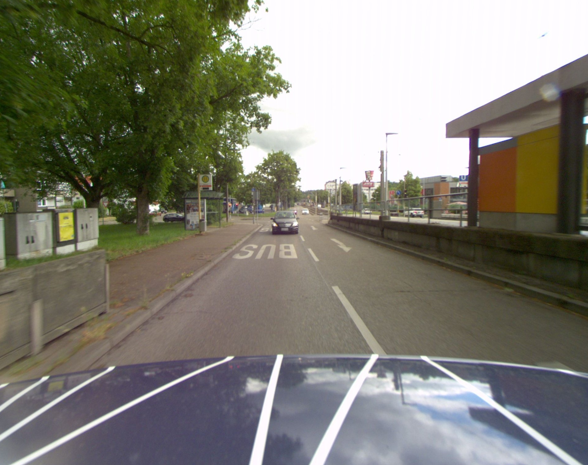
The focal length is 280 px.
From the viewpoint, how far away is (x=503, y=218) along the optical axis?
20.7 ft

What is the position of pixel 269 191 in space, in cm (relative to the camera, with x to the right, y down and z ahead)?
(-553, -875, 5848)

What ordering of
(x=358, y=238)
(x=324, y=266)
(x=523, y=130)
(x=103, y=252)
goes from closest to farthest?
(x=523, y=130), (x=324, y=266), (x=103, y=252), (x=358, y=238)

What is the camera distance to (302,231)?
22226mm

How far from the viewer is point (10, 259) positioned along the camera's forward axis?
6.58 metres

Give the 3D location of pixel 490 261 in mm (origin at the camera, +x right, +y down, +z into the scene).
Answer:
(4301, 619, 6490)

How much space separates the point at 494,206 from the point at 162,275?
26.3ft

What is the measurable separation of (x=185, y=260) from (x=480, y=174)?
28.2ft

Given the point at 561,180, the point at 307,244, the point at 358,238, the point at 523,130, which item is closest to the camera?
the point at 561,180

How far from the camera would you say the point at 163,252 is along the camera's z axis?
1037 centimetres

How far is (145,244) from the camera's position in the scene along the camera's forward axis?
10697 mm

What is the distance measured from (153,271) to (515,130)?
30.7ft

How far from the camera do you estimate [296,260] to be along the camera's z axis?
388 inches

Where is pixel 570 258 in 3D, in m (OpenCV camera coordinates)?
(4.26, 0.38, 4.62)

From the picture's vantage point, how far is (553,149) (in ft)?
16.6

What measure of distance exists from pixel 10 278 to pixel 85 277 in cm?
354

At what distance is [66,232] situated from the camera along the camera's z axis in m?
8.27

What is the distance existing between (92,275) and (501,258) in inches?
295

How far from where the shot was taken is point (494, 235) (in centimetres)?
663

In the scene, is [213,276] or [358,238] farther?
[358,238]

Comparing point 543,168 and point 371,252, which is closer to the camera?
point 543,168

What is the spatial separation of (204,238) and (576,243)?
14.5 meters

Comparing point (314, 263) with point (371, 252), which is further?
point (371, 252)
